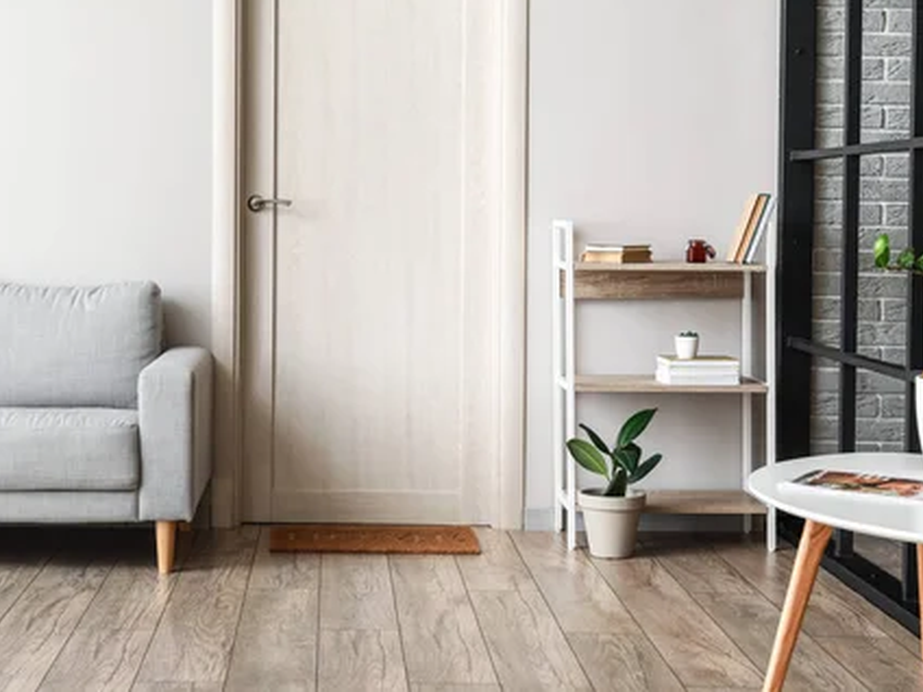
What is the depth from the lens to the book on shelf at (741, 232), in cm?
445.7
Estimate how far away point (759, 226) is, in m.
4.40
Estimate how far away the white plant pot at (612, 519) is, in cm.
427.7
